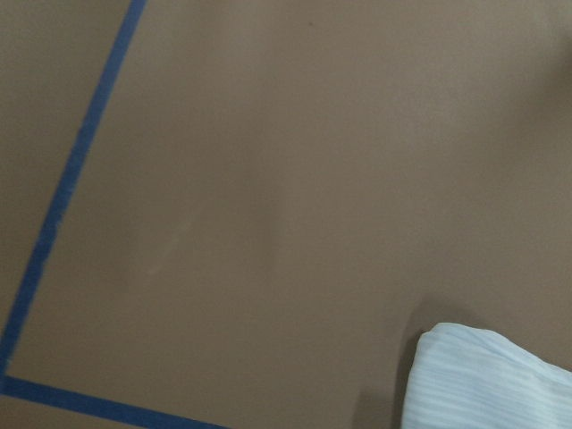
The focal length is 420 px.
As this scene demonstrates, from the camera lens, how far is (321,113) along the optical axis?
0.292 metres

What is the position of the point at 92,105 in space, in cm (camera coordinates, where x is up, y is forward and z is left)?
(7.2, 26.8, 12.5)

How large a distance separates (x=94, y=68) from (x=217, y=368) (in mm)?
208

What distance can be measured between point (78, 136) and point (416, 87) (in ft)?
0.777

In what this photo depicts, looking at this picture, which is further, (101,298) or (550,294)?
(550,294)

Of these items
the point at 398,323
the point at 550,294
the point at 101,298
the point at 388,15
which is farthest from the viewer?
the point at 388,15

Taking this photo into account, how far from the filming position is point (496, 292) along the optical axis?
0.927 feet

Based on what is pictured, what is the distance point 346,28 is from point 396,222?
151 mm

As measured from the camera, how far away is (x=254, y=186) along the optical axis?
273 mm

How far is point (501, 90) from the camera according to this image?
32.0cm

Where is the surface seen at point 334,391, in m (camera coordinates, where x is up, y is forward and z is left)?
(-0.106, 0.253, -0.029)

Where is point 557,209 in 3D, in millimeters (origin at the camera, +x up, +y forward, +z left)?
(5, 304, -199)

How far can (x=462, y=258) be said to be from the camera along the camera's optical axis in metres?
0.284

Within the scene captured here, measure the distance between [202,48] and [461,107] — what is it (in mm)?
194

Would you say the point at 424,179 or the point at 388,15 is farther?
the point at 388,15

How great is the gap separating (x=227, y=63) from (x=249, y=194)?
96 millimetres

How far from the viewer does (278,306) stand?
0.259 meters

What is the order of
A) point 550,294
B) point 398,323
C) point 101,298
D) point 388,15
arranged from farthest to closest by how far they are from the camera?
point 388,15 → point 550,294 → point 398,323 → point 101,298

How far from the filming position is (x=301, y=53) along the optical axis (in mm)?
300

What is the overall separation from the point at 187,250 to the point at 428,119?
0.195m

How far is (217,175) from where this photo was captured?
10.66 inches

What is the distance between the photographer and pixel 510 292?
284 millimetres

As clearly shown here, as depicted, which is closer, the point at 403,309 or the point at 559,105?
the point at 403,309
